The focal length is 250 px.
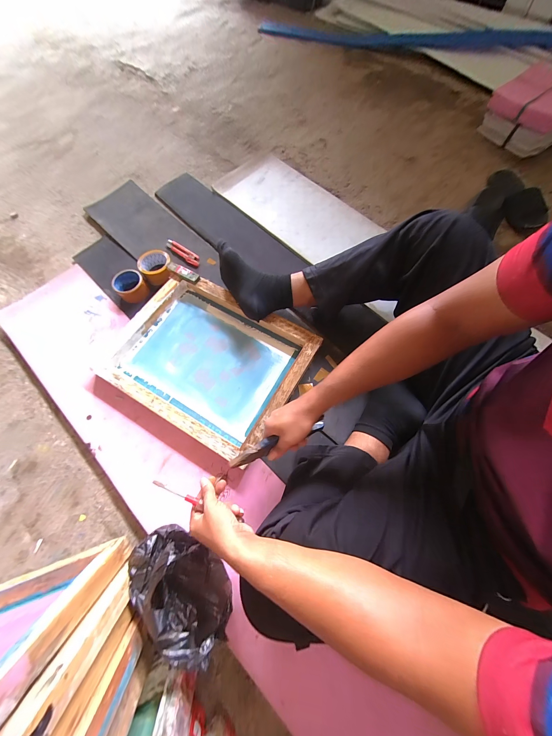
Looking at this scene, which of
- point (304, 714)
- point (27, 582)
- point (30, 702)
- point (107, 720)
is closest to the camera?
point (30, 702)

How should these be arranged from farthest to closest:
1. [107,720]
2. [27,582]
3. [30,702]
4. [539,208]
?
[539,208] → [27,582] → [107,720] → [30,702]

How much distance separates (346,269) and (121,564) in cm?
76.7

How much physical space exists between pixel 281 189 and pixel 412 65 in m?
0.927

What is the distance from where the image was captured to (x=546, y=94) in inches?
31.88

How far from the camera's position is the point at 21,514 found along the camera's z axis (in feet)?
1.822

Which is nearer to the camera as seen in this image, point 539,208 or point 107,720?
point 107,720

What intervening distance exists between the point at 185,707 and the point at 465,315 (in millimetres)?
697

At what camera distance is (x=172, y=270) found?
0.714 meters

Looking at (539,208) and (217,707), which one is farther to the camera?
(539,208)

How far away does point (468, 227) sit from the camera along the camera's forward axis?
0.487m

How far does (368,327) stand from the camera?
0.670 m

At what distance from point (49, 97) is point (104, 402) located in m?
1.298

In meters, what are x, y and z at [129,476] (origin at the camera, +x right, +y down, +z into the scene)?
(-0.321, 0.239, 0.546)

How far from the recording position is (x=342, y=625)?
27.0 centimetres

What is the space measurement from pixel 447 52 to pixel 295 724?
7.137 feet

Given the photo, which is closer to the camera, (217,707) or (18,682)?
(18,682)

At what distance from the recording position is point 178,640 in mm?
398

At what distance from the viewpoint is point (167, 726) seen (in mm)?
338

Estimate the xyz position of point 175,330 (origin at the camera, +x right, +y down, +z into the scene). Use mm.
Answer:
(-283, -105, 703)

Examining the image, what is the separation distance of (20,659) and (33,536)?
0.343 m

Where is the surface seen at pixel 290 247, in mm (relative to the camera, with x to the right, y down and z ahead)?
(48, -389, 804)

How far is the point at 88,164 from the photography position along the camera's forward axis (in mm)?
948
